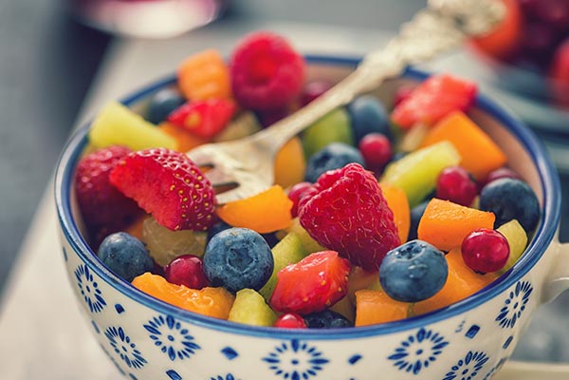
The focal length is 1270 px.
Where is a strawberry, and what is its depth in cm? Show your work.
Position in the image: (167, 188)
Endpoints: (121, 160), (213, 218)
Apparent size = √((213 − 121)² + (218 − 160)²) = 109 px
True size ≈ 2.7 cm
Depth = focal length × true size ÷ apparent size = 1270 × 2.7 ÷ 109 = 31.5 cm
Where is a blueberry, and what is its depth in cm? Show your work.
Position in the image: (238, 259)
Endpoints: (203, 256), (273, 262)
Apparent size = √((273 − 203)² + (262 − 256)²) = 70 px
True size ≈ 1.6 cm
Depth = focal length × true size ÷ apparent size = 1270 × 1.6 ÷ 70 = 29.0 cm
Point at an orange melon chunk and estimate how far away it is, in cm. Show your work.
Position in the image: (187, 295)
Endpoints: (133, 280), (230, 308)
Apparent size = √((230 − 133)² + (308 − 280)²) = 101 px
True size ≈ 2.3 cm
Depth = focal length × true size ÷ apparent size = 1270 × 2.3 ÷ 101 = 28.9 cm
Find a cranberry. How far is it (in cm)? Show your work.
Position in the image: (485, 250)
Endpoints: (461, 248), (508, 252)
Apparent size = √((508 − 461)² + (252 − 248)²) = 47 px
True size ≈ 1.1 cm
Depth = focal length × true size ÷ apparent size = 1270 × 1.1 ÷ 47 = 29.7 cm
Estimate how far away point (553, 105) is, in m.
0.455
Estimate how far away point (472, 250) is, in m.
0.291
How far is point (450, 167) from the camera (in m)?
0.331
